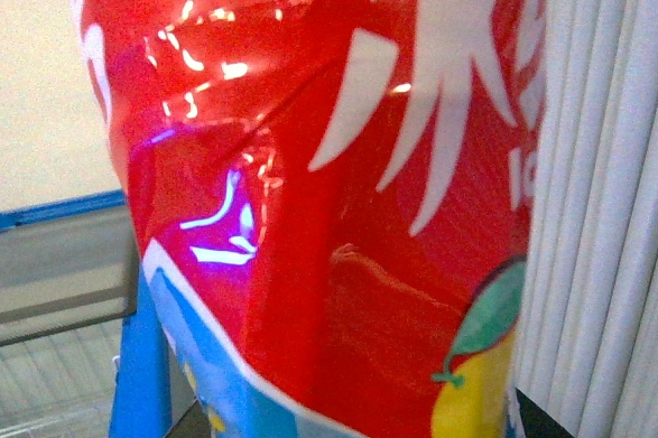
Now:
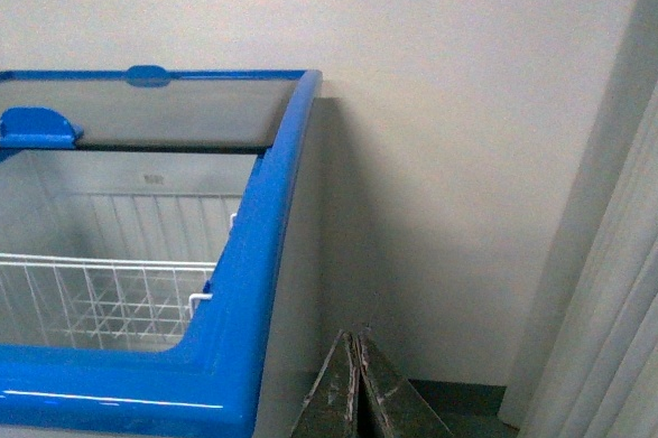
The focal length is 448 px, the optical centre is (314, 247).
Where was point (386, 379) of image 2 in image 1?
on the gripper
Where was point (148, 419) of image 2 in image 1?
out of view
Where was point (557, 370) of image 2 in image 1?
hidden
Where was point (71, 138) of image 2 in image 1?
out of view
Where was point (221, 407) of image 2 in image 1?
out of view
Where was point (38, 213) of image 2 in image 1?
out of view
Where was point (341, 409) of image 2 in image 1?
on the gripper
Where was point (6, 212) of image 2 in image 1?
out of view
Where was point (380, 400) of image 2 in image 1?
on the gripper
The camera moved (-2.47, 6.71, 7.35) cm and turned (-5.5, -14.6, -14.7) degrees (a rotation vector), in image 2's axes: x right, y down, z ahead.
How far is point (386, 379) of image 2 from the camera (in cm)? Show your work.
In image 1: it moves with the camera, so can't triangulate
Estimated depth ≈ 7.9 cm
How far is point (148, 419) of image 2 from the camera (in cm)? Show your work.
In image 1: out of view, so can't triangulate
Estimated depth ≈ 22.9 cm
